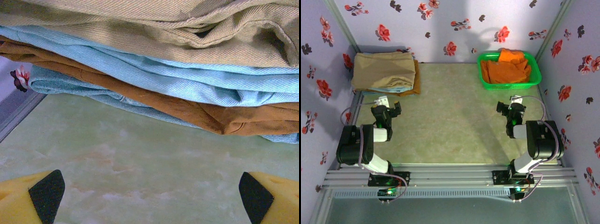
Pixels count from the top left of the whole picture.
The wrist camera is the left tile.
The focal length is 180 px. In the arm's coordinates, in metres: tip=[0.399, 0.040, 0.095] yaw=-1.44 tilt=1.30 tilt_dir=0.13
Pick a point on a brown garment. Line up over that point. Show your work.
Brown garment: pixel (224, 119)
Going straight down, the gripper lands at: (152, 216)
Gap right in the picture ≈ 0.073 m
Gap up in the picture ≈ 0.080 m
Picture right, in the arm's axes = (cos(yaw), sin(yaw)) = (cos(-1.44), sin(-1.44)) = (0.130, -0.991)
Picture up, in the arm's axes = (-sin(yaw), cos(yaw)) = (0.991, 0.130)
Move = gap right × picture right + gap up × picture up = 0.073 × (0.130, -0.991) + 0.080 × (0.991, 0.130) = (0.089, -0.062) m
Goal = tip + move = (0.399, 0.040) + (0.089, -0.062) = (0.488, -0.022) m
Length of the move = √(0.089² + (-0.062)²) = 0.108 m
Lined up before moving (within 0.02 m)? 0.108 ≥ 0.02, so no
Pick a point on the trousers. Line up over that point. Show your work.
Trousers: pixel (154, 28)
Going straight down, the gripper lands at: (152, 216)
Gap right in the picture ≈ 0.002 m
Gap up in the picture ≈ 0.098 m
Picture right, in the arm's axes = (cos(yaw), sin(yaw)) = (cos(-1.44), sin(-1.44)) = (0.130, -0.991)
Picture up, in the arm's axes = (-sin(yaw), cos(yaw)) = (0.991, 0.130)
Move = gap right × picture right + gap up × picture up = 0.002 × (0.130, -0.991) + 0.098 × (0.991, 0.130) = (0.097, 0.011) m
Goal = tip + move = (0.399, 0.040) + (0.097, 0.011) = (0.496, 0.051) m
Length of the move = √(0.097² + 0.011²) = 0.098 m
Lined up before moving (within 0.02 m)? 0.098 ≥ 0.02, so no
